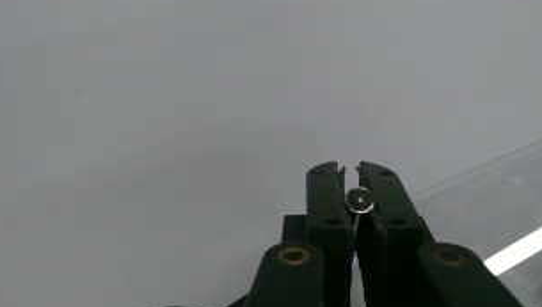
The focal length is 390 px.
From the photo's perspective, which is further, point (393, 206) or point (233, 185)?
point (233, 185)

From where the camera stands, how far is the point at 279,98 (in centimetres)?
21.1

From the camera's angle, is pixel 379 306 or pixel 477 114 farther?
pixel 477 114

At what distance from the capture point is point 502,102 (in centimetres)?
20.2

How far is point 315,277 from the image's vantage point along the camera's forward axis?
0.216 feet

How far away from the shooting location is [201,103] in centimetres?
21.3

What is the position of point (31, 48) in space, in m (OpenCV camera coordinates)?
(-0.132, -0.057, 0.230)

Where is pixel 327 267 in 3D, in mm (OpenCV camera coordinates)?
(12, 25, 81)

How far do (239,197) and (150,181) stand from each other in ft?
0.150

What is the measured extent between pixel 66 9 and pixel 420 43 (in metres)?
0.203

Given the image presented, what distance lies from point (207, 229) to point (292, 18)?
0.419 feet

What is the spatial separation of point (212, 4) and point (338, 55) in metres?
0.079

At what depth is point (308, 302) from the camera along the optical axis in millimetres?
60

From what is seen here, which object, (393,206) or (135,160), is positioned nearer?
(393,206)

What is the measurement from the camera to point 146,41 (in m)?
0.227

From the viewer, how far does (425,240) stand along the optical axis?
0.077 m

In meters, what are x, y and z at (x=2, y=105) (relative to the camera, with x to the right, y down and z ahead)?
(-0.141, -0.025, 0.220)

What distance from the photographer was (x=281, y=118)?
8.16 inches

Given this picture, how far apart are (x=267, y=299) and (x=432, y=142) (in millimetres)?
164

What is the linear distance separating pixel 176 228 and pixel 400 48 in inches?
6.11

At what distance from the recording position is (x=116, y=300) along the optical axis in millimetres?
183
